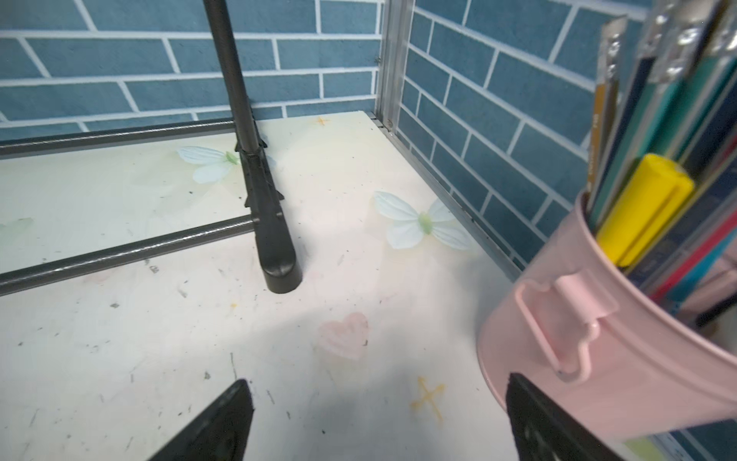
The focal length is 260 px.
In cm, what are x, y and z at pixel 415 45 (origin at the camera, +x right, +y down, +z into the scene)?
(6.5, -27.3, 39.2)

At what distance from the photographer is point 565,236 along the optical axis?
12.1 centimetres

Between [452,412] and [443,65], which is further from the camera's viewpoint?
[443,65]

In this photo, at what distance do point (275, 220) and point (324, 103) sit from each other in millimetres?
298

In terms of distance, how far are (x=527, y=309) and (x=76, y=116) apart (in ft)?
1.705

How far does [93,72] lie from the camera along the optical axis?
30.5 cm

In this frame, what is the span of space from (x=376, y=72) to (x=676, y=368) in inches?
19.06

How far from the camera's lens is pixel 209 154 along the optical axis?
319 mm

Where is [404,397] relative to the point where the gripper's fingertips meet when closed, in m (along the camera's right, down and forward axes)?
(0.020, 0.045, 0.073)

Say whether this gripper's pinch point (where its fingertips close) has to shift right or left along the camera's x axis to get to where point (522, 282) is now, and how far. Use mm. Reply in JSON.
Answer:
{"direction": "right", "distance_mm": 80}

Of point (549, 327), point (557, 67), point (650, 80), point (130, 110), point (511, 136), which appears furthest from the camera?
point (130, 110)

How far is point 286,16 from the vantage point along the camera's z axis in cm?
34.7

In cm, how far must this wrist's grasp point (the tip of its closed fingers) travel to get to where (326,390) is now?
8.6

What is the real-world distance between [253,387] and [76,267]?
0.547ft

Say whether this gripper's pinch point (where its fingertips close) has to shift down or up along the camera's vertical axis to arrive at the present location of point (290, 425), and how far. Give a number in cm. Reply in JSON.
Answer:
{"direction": "down", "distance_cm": 5.2}

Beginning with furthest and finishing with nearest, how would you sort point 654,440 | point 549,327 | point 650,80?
point 654,440 > point 549,327 > point 650,80

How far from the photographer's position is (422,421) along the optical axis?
0.160m

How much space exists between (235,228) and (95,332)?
4.36 inches

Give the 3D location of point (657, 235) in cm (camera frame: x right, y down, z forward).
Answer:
(10.1, -0.1, 9.1)

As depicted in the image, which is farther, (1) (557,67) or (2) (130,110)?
(2) (130,110)

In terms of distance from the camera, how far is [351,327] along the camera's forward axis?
0.196 meters

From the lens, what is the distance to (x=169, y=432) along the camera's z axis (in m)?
0.144

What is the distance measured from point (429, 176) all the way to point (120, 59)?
16.71 inches

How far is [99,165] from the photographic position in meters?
0.285

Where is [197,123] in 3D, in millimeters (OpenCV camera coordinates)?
(-230, -141, 340)

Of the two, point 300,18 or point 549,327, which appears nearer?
point 549,327

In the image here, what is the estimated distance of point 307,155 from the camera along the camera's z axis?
0.341m
